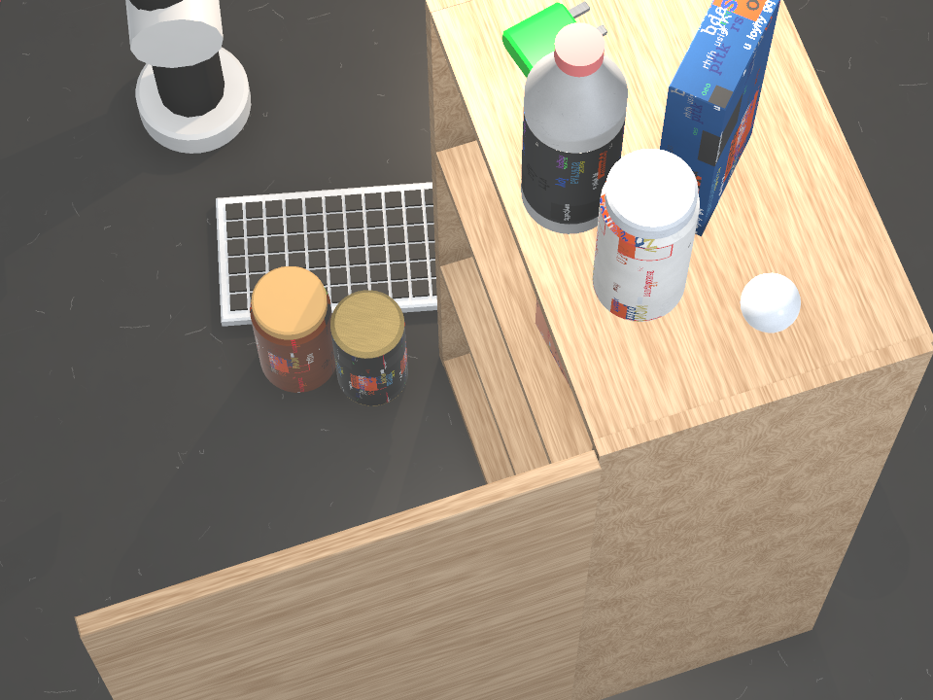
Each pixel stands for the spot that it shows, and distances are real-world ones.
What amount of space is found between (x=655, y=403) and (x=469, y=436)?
67.6cm

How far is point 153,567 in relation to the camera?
2193mm

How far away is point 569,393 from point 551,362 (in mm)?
28

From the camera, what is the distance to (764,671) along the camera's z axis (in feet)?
7.060

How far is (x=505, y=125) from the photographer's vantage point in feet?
5.410

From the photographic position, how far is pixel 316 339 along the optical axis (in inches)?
85.04

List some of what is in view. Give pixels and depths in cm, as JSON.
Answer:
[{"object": "bottle", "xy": [571, 130], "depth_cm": 148.9}, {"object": "jar", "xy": [293, 329], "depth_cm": 213.6}]

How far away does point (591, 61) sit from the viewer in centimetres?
144.7

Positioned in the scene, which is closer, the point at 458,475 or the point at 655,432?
the point at 655,432

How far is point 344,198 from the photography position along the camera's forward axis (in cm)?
232.2

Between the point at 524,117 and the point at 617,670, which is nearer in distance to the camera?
the point at 524,117

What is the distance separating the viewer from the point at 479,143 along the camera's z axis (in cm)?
164.9

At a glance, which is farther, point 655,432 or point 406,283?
point 406,283

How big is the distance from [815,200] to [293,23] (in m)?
0.915

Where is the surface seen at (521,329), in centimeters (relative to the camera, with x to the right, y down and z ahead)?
(4.1, -1.6, 181.7)

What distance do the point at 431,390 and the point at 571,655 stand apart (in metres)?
0.395

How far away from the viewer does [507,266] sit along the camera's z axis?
1837 millimetres

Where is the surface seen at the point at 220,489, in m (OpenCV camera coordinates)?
(-0.225, 0.128, 2.222)
